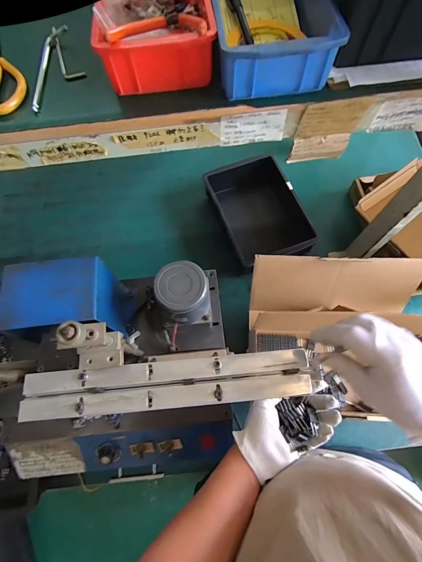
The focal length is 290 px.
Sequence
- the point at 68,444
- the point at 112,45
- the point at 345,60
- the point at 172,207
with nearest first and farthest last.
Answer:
the point at 112,45, the point at 345,60, the point at 68,444, the point at 172,207

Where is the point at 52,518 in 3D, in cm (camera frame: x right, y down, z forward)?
(-61.1, 91.3, 111.6)

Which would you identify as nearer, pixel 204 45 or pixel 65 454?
pixel 204 45

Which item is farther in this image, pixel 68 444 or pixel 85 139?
pixel 68 444

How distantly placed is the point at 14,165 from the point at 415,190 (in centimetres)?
62.5

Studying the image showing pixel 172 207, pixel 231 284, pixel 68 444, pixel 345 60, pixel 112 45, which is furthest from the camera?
pixel 172 207

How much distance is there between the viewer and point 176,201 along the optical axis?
33.38 inches

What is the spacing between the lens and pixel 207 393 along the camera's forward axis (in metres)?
0.36

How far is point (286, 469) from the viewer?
377 mm

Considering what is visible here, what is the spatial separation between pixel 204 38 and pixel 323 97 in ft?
0.50

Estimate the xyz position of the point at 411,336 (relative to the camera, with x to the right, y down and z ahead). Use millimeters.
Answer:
(197, 55, 285)

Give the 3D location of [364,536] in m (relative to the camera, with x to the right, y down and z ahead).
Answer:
(0.136, 0.228, 0.258)

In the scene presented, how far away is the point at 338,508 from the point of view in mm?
295

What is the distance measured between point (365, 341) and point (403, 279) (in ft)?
1.22

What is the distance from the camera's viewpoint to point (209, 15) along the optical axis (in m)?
0.32

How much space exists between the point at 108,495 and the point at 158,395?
1.12 meters

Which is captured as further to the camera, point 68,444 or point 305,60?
point 68,444

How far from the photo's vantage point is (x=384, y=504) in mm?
293

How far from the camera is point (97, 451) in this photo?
0.48 m

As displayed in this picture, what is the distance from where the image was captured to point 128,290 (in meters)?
0.53

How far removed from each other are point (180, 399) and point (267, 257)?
0.31m

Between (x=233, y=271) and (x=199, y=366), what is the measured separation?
0.41 meters

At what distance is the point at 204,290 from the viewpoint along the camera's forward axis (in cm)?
40.6
